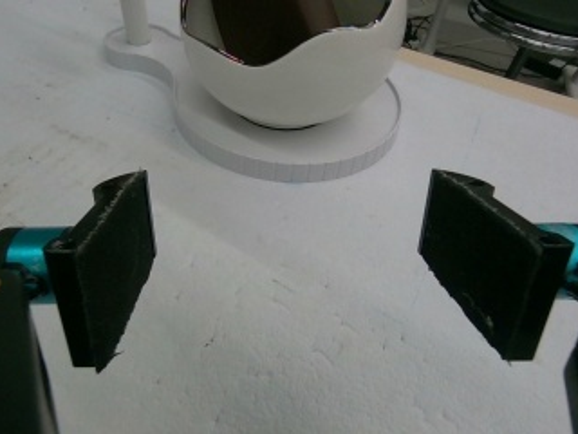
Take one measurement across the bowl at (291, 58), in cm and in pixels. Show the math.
Real size ≈ 11.7 cm
Opposite edges: (190, 64), (392, 64)
Size in the image = 392 - 190 = 202 px
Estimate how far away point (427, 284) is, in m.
0.200
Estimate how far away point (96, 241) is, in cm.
8.0
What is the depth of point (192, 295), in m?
0.190
